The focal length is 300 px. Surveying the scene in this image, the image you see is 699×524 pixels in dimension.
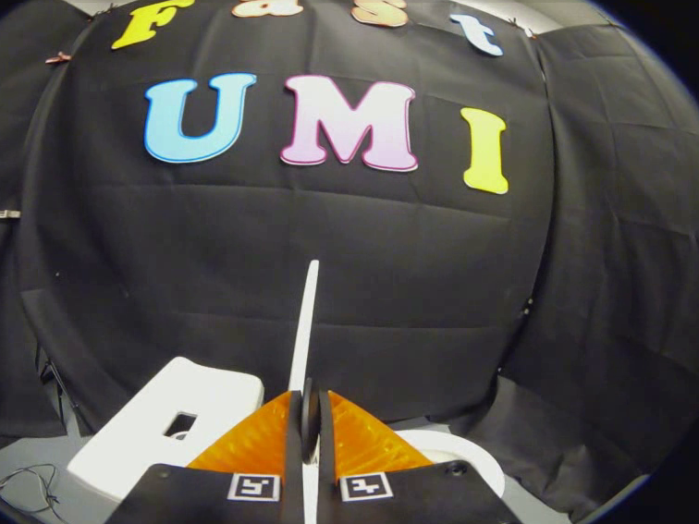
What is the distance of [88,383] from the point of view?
74.6 centimetres

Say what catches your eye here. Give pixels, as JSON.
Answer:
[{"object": "toilet lid", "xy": [304, 326]}]

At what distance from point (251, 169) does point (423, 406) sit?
3.758ft

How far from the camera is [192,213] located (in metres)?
0.741

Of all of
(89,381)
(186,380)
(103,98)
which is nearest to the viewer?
(186,380)

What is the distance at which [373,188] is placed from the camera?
0.804 metres

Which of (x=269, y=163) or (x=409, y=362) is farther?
(x=409, y=362)

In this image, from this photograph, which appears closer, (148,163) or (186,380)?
(186,380)

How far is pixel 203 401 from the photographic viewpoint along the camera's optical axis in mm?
391

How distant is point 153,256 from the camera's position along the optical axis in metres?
0.744

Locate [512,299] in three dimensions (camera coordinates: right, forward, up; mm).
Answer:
(600, 959, -153)

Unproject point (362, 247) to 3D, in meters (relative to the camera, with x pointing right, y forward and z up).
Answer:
(0.038, 0.834, 0.047)

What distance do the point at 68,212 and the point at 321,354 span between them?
40.17 inches

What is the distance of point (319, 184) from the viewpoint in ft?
2.566

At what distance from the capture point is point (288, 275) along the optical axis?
2.705 feet

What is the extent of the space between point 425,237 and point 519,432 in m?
1.047

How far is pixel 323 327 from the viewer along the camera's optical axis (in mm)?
872

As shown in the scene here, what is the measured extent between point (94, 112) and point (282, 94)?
0.663 meters
